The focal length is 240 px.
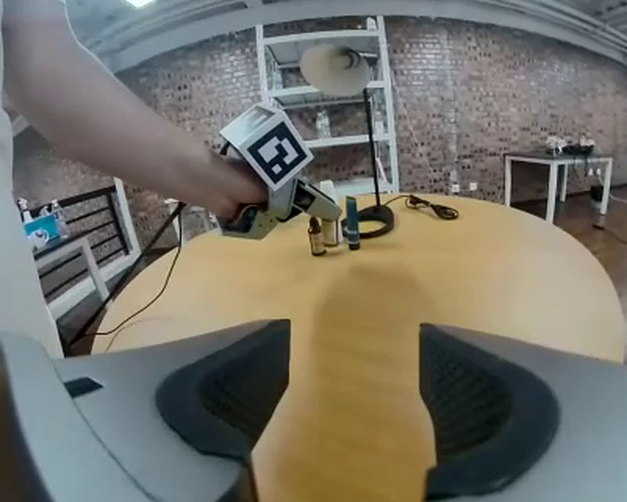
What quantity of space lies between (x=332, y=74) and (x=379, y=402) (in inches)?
22.71

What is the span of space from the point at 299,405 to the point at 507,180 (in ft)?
10.35

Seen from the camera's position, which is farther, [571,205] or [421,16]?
[571,205]

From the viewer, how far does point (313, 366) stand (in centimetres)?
25.2

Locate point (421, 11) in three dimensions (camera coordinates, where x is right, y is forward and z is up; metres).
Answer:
(1.058, 1.550, 2.550)

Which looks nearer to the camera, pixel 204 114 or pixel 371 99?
pixel 371 99

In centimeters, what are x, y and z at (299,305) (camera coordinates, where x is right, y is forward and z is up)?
(-2.2, 35.6, -8.1)

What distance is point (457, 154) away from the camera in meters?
2.17

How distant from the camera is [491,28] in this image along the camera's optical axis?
4.828ft

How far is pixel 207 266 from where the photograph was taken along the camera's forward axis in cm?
54.2

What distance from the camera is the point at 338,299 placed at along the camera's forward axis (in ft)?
1.16

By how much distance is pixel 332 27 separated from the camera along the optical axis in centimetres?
177.9

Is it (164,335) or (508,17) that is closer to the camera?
(164,335)

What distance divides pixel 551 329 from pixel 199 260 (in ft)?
2.22

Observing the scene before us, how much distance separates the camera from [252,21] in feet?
5.92

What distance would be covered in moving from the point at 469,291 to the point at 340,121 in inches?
92.46

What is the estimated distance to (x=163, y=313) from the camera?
0.39 m

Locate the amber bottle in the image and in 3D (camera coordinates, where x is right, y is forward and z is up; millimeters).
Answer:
(316, 236), at (6, 478, 28)
